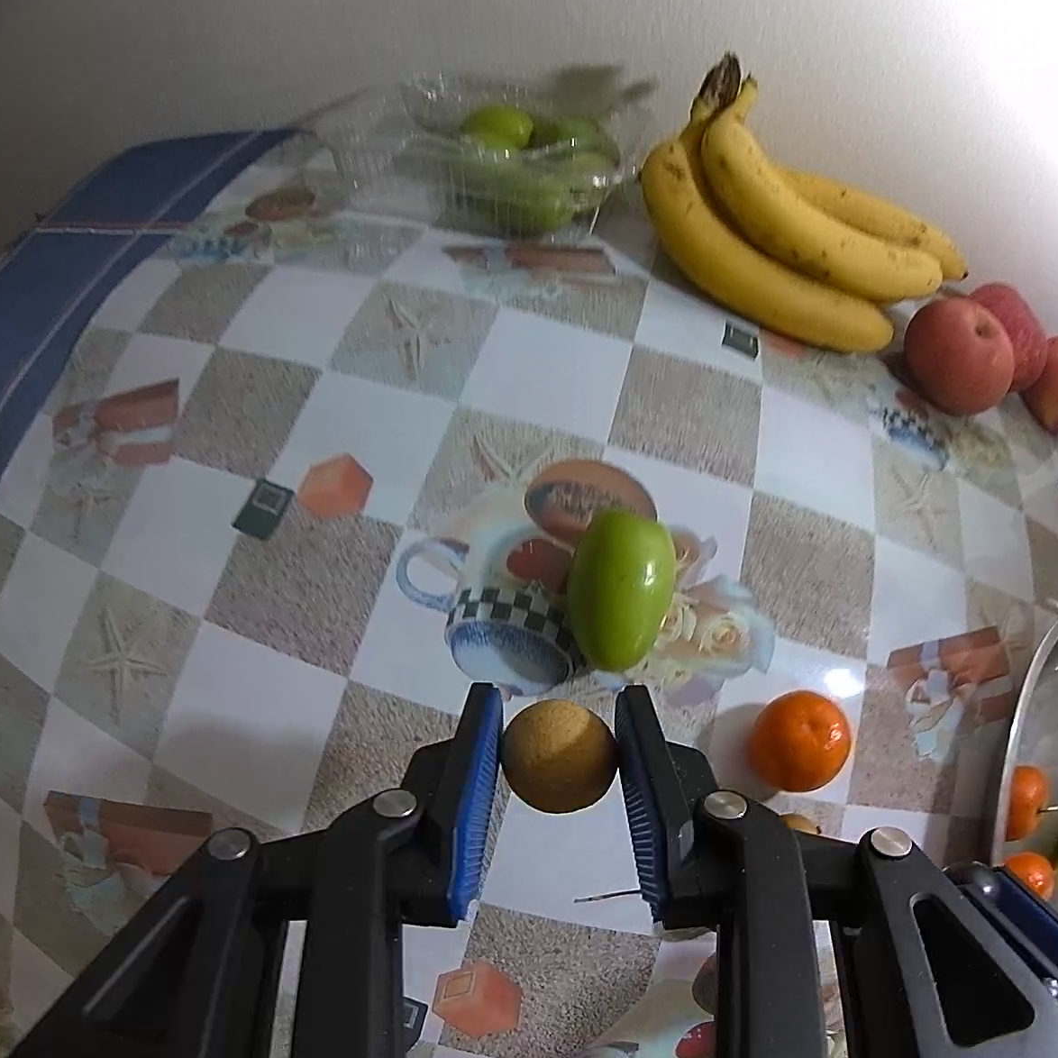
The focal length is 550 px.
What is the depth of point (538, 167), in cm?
24.3
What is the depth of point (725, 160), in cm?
22.8
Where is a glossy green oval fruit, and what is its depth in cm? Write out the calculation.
Location: (622, 587)
Opposite edges: (602, 671), (637, 512)
Size in pixels = √((637 − 602)² + (671 − 512)²) = 163 px
Real size ≈ 5.4 cm
Depth = focal length × real size / size in pixels = 550 × 5.4 / 163 = 18.2 cm
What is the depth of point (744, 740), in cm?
19.2
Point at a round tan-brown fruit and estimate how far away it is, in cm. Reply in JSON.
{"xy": [559, 769], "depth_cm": 10.6}
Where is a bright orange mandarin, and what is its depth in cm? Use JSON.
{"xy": [800, 740], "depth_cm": 16.5}
